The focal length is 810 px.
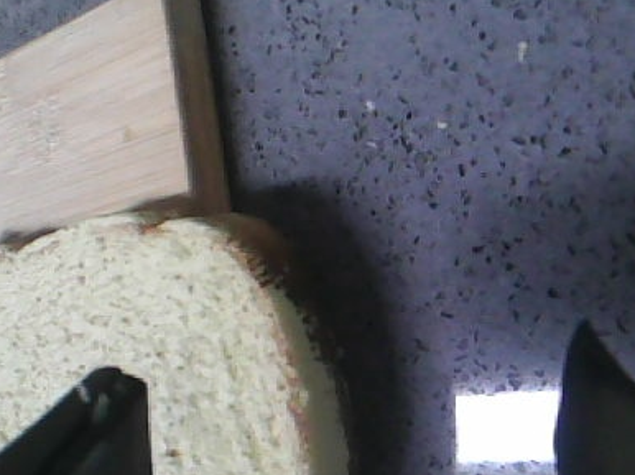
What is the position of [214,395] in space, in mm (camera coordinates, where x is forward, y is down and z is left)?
(200, 38, 25)

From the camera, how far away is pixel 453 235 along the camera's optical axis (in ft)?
0.652

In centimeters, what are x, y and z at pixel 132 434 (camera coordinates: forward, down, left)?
(10.4, 2.5, 2.3)

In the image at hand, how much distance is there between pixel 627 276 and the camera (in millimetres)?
175

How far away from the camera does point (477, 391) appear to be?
19.6 centimetres

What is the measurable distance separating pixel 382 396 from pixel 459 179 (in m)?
0.060

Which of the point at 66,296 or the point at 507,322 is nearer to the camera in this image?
the point at 507,322

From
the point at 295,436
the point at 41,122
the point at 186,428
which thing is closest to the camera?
the point at 295,436

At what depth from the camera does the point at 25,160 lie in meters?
0.273

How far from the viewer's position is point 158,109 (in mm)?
234

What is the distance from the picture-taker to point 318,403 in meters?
0.187

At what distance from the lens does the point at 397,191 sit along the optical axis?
208 millimetres

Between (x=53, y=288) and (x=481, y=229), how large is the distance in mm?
125

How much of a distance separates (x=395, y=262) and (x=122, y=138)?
9.4 cm

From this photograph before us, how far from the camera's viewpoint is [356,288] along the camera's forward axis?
216 millimetres

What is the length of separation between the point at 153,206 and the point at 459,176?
0.092 metres

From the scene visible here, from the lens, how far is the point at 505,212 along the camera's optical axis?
191 millimetres

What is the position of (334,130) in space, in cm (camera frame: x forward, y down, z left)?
(21.9, -2.9, -0.5)

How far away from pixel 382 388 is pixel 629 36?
104 mm

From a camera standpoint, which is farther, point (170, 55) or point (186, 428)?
point (170, 55)

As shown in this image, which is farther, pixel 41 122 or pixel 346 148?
pixel 41 122

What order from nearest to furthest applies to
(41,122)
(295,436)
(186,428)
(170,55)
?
(295,436)
(186,428)
(170,55)
(41,122)

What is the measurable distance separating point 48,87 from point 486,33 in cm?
14.7
